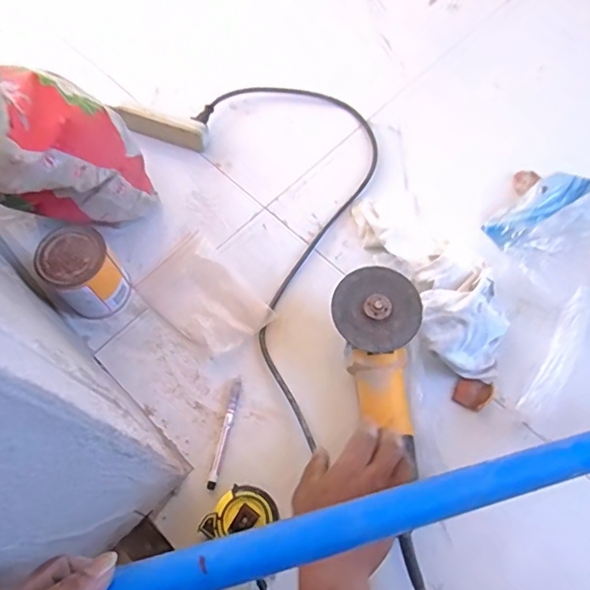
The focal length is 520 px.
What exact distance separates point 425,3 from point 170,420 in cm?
83.3

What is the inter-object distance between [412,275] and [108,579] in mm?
478

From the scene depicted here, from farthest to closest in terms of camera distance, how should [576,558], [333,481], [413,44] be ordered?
[413,44]
[576,558]
[333,481]

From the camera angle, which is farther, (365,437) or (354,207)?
(354,207)

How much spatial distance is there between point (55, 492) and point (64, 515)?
0.189ft

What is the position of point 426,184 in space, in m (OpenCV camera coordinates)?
(0.195, -0.164, 0.781)

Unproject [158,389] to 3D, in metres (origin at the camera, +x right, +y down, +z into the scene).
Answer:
(-0.169, 0.118, 0.651)

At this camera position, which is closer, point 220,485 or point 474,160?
point 220,485

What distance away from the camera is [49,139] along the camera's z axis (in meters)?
0.546

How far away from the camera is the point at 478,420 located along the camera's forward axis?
0.628 meters

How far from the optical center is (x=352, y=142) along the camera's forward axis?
2.627 feet

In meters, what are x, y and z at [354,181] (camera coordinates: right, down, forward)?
(0.087, -0.166, 0.767)

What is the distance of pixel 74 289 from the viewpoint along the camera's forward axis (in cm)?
61.2

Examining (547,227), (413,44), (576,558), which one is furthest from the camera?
(413,44)

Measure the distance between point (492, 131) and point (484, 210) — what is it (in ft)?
0.511

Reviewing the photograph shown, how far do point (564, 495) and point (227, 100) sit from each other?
721 millimetres

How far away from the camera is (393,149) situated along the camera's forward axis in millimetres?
801

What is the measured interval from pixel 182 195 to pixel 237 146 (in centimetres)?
12.0

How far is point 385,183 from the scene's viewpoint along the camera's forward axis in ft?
2.531

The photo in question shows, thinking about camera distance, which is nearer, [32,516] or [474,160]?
[32,516]

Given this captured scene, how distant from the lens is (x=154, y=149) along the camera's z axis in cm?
79.4

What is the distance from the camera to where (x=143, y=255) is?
72.7 cm

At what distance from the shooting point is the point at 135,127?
0.780 meters
